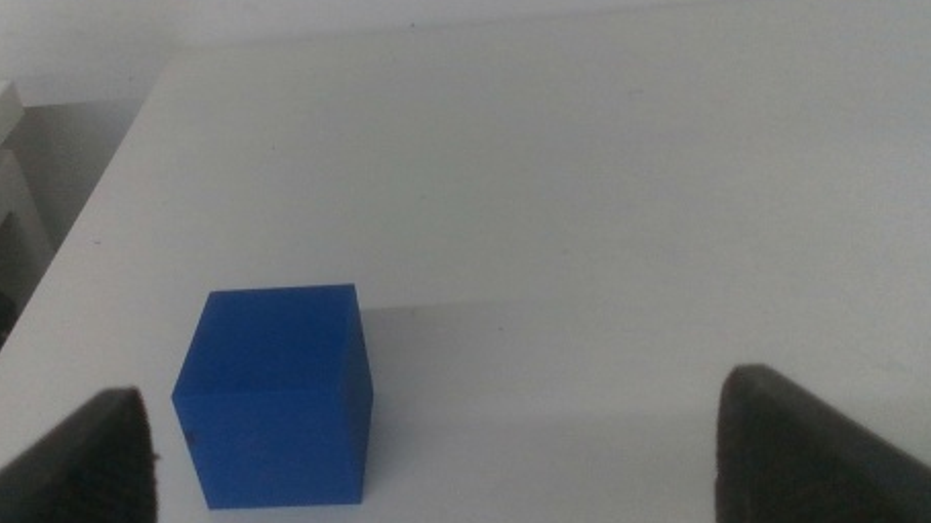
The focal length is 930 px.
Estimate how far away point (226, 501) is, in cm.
27.9
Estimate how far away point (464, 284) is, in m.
0.370
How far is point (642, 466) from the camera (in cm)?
28.5
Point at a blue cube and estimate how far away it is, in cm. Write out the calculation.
Pixel: (275, 384)
Edge pixels: (268, 290), (276, 505)
Size in pixels = √((276 − 268)² + (505 − 290)²) = 215 px
Real size ≈ 6.4 cm
Depth = focal length × real size / size in pixels = 930 × 6.4 / 215 = 27.7 cm
